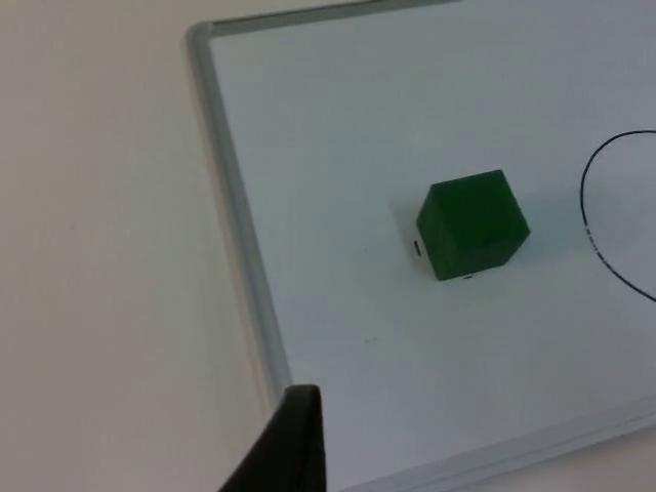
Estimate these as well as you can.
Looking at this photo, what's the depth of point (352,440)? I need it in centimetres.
36.7
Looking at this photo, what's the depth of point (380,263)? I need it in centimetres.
42.3
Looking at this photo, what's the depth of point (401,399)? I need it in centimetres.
38.1
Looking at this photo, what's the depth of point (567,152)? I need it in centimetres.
48.4
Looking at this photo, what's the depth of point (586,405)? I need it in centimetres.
39.3
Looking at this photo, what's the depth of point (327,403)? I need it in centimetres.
37.5
